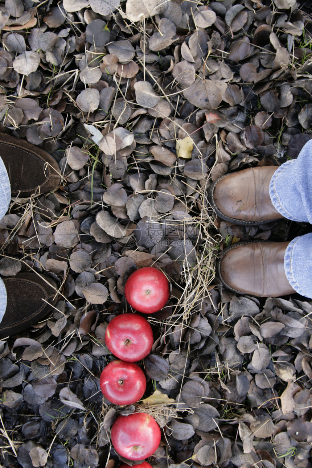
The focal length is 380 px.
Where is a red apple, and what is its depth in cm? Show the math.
Pixel: (135, 435)
Edge pixels: (111, 437), (160, 435)
Span in pixels = √((160 - 111)² + (437 - 435)²) = 49 px
Physical span ≈ 8.3 cm
Depth = focal length · physical span / span in pixels = 380 · 8.3 / 49 = 64.4 cm
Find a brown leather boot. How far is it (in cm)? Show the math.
Pixel: (255, 269)
Edge pixels: (218, 263), (284, 275)
Span in pixels = √((284 - 218)² + (275 - 263)²) = 67 px
Physical span ≈ 12.6 cm
Depth = focal length · physical span / span in pixels = 380 · 12.6 / 67 = 71.5 cm
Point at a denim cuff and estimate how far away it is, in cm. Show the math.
Pixel: (274, 193)
Edge pixels: (279, 166), (284, 217)
Span in pixels = √((284 - 279)² + (217 - 166)²) = 51 px
Physical span ≈ 9.1 cm
Depth = focal length · physical span / span in pixels = 380 · 9.1 / 51 = 67.8 cm
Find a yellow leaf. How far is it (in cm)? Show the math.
Pixel: (158, 398)
Edge pixels: (143, 399), (174, 399)
Span in pixels = 174 - 143 = 31 px
Physical span ≈ 5.6 cm
Depth = focal length · physical span / span in pixels = 380 · 5.6 / 31 = 68.6 cm
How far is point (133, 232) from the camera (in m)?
0.708
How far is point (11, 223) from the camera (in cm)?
71.2
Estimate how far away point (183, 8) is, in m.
0.699
